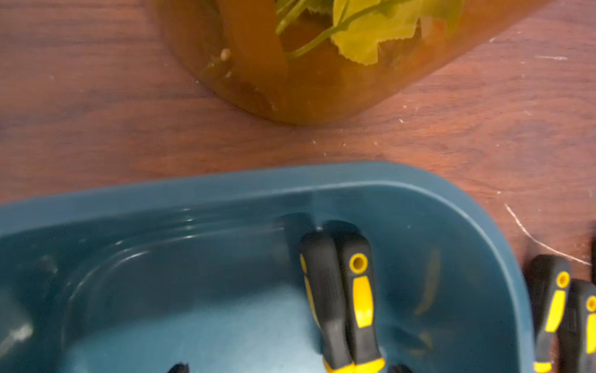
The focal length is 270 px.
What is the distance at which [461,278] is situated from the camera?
89 millimetres

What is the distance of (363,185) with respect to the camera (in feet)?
0.229

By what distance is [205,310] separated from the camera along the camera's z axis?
0.373ft

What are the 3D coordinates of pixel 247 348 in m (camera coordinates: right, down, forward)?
(-0.023, 0.069, 0.117)

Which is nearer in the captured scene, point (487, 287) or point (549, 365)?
point (487, 287)

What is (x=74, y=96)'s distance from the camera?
0.110 metres

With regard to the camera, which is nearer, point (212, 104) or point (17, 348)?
point (17, 348)

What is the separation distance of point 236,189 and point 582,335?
0.716ft

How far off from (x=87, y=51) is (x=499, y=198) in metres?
0.216

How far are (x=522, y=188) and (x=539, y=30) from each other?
8.7cm

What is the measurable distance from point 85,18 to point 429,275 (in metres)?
0.166

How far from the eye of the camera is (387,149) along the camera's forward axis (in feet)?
0.476

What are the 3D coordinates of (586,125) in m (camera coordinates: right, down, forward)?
(0.179, -0.035, 0.183)

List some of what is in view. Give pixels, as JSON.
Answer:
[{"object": "storage box", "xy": [190, 222]}, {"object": "amber glass vase", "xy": [316, 79]}]

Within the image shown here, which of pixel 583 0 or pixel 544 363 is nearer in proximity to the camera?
pixel 544 363

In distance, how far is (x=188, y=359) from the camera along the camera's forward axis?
0.111 m

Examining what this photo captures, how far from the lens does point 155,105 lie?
118 millimetres

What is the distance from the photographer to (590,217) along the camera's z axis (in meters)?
0.181
